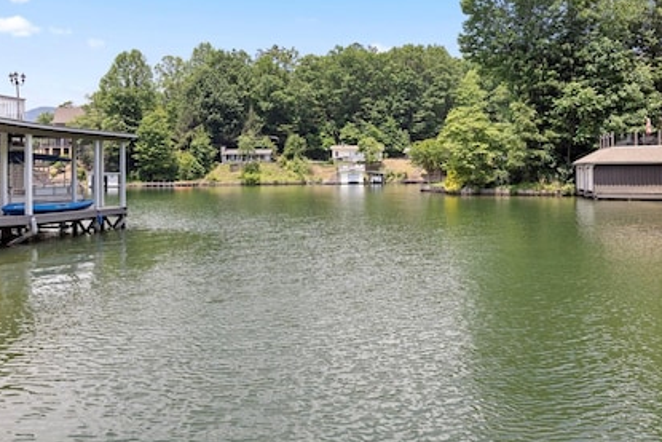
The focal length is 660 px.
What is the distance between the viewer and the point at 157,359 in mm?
10500

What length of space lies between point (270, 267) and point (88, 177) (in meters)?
53.9

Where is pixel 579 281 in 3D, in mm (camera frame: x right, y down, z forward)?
(6153, 1499, 15949)

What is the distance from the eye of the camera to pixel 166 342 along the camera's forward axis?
11479mm

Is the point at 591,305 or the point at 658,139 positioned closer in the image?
the point at 591,305

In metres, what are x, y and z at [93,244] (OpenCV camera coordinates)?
(-8.89, 0.91, 25.42)

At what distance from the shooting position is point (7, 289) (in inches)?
640

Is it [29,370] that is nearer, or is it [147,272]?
[29,370]

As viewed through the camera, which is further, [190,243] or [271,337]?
[190,243]

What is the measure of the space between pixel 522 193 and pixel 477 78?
71.4ft

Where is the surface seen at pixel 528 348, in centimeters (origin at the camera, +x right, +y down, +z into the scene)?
(326, 210, 1065)

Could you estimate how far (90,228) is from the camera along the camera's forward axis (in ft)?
97.4

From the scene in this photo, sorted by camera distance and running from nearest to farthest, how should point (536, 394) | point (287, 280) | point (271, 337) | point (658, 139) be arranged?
point (536, 394) → point (271, 337) → point (287, 280) → point (658, 139)

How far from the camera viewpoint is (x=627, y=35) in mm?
51917

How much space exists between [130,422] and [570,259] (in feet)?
49.1

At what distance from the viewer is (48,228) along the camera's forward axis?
1126 inches

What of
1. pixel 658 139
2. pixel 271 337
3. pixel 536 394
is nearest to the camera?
pixel 536 394

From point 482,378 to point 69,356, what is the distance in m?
6.49

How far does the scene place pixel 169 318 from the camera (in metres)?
13.2

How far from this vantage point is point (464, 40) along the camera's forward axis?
55335 millimetres

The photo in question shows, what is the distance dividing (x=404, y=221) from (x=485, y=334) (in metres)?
23.1

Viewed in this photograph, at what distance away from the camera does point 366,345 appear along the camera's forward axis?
11.1 m

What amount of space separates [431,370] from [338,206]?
37.7 meters
